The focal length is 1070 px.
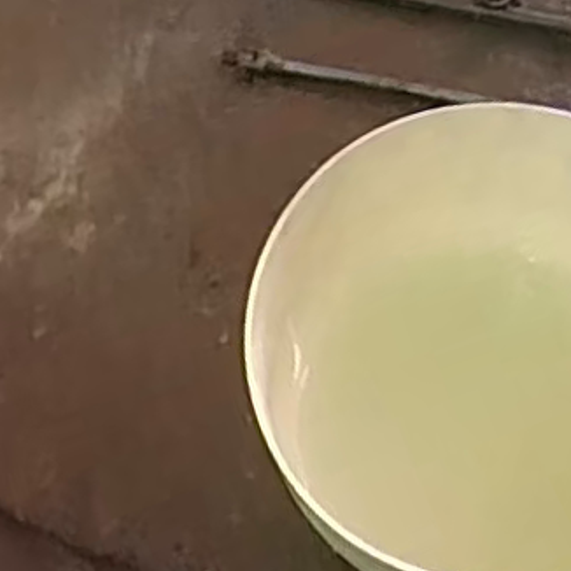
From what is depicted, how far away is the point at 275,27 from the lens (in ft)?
3.65

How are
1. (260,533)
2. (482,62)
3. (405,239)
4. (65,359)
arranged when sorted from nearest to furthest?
(405,239) < (260,533) < (65,359) < (482,62)

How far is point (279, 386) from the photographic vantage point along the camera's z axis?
727 mm

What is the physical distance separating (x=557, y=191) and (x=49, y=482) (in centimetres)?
48.3

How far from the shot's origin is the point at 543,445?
827 millimetres

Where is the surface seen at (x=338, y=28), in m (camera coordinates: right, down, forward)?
(0.056, -0.270, 1.106)

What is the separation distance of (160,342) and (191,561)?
0.626 feet

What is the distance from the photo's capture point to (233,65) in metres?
1.06

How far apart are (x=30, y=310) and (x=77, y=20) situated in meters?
0.33

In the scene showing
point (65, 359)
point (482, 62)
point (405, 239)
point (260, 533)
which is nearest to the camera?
point (405, 239)

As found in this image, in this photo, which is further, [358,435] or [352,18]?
[352,18]

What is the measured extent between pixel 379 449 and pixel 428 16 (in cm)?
46.5

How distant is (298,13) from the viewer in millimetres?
1109

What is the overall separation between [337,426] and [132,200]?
1.052 ft

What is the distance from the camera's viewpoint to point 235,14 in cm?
111.8

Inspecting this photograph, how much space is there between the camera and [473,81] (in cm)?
107.0

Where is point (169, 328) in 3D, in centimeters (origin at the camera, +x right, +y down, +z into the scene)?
(-10.2, 3.7, 96.0)

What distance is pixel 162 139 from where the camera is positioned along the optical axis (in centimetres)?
105.3

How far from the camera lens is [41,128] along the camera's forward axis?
1.07 meters

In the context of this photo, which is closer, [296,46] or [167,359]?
[167,359]

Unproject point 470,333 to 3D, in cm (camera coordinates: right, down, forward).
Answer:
(14.4, 3.8, 82.9)

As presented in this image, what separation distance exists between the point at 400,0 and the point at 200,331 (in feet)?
1.33
